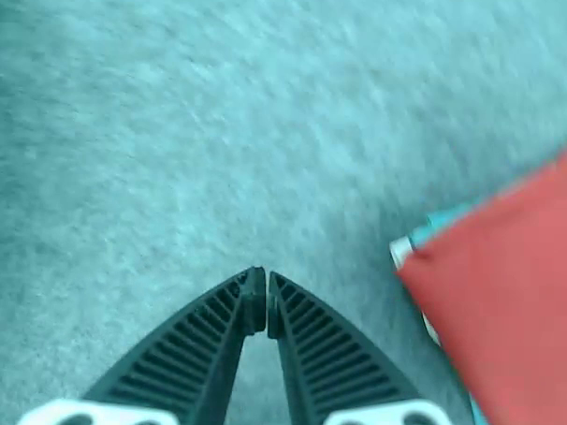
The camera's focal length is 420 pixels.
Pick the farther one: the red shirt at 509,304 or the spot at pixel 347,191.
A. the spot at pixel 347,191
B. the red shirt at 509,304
A
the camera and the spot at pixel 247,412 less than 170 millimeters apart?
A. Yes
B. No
B
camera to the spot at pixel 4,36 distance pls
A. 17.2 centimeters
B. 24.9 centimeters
B
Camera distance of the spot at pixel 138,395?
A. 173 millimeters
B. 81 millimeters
B
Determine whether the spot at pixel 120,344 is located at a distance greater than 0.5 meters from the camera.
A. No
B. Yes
A
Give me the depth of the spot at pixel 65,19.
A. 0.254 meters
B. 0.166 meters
A
